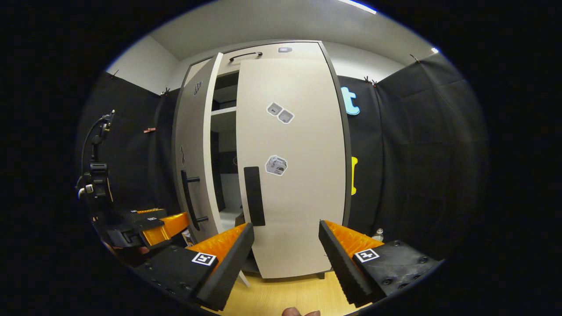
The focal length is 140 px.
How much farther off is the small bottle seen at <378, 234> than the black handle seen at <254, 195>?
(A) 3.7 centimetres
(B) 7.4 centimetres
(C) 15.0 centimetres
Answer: (C)
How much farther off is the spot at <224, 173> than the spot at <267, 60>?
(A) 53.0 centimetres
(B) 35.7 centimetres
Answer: (B)
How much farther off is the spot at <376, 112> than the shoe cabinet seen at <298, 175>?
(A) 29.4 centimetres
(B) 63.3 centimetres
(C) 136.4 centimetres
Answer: (B)
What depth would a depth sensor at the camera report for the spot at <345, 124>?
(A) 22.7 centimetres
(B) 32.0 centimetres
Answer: (B)
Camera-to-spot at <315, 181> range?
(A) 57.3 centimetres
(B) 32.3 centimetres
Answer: (B)
